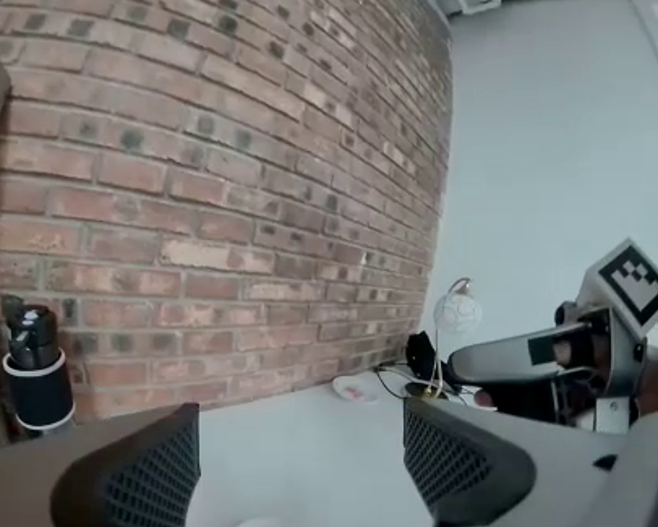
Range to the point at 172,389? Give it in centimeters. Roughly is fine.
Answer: 39 cm or so.
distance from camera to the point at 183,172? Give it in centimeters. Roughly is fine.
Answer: I'd say 37 cm.
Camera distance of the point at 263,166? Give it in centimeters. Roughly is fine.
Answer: Close to 47 cm.
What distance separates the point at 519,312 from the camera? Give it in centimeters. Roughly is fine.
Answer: Its depth is about 85 cm.
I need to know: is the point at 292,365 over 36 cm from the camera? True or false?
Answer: True
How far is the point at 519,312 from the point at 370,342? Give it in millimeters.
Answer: I'd say 623 mm.
